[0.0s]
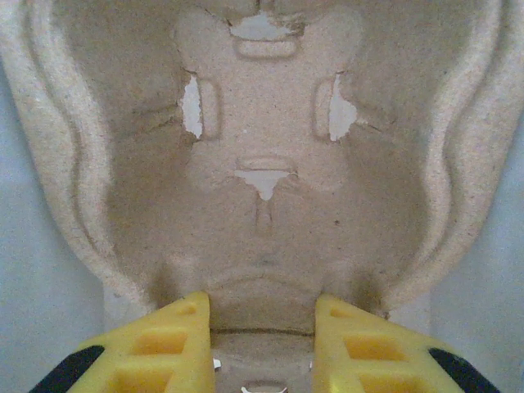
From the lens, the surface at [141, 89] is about 8.5 centimeters away.
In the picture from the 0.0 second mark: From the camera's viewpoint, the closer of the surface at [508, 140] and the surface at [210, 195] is the surface at [508, 140].
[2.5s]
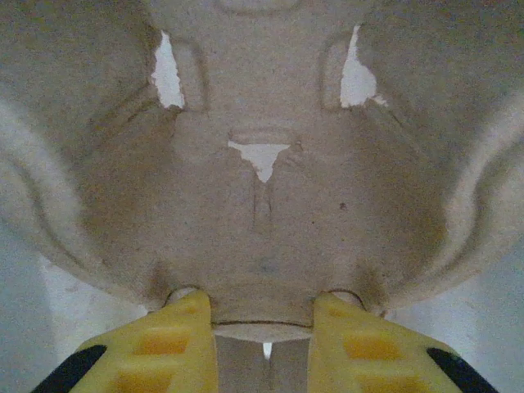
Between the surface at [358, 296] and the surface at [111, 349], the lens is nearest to the surface at [111, 349].
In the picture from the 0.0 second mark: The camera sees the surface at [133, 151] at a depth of 8.5 centimeters.
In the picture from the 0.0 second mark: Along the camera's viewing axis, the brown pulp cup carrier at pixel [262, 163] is 11.3 centimeters out.
